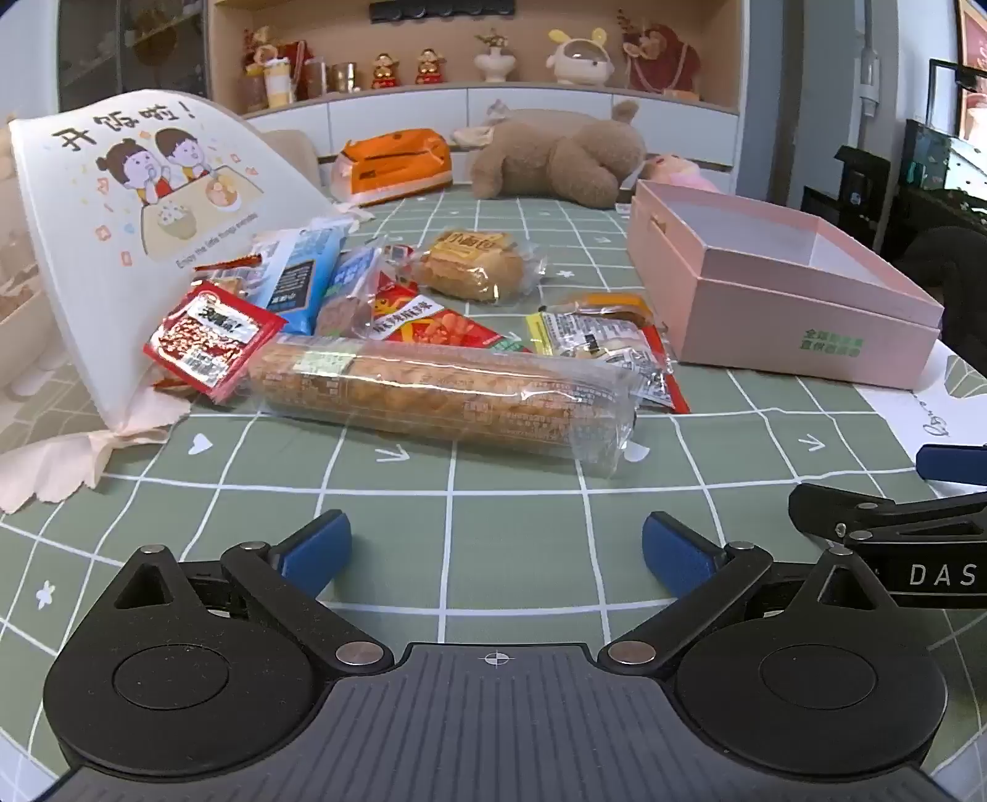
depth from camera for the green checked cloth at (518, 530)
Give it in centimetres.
15.6 centimetres.
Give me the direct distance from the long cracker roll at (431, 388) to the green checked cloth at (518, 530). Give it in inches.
2.5 inches.
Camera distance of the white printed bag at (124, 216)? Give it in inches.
8.4 inches.
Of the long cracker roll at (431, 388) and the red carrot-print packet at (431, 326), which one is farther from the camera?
The red carrot-print packet.
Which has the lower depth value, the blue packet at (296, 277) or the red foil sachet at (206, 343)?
The red foil sachet.
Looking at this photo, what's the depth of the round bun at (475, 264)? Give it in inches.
11.0 inches.
